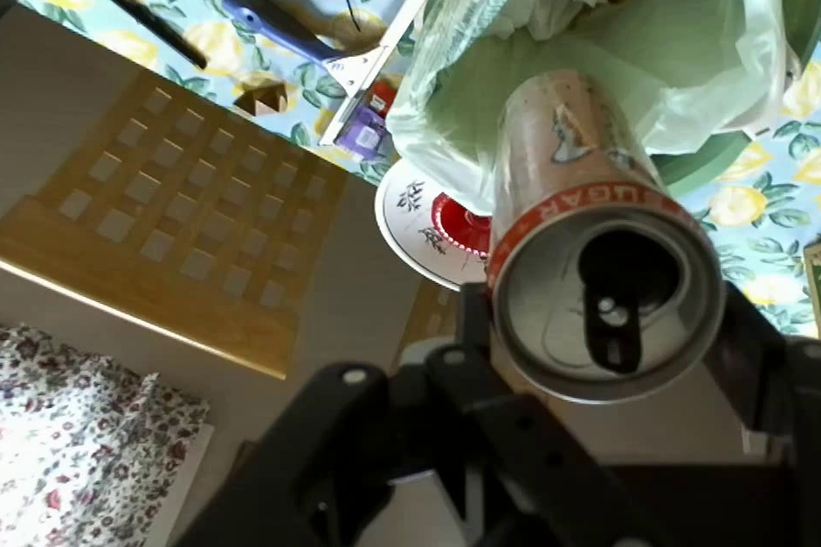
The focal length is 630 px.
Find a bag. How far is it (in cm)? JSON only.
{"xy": [681, 47], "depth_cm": 46.7}
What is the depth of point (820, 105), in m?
0.68
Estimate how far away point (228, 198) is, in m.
0.98
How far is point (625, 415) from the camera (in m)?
2.08
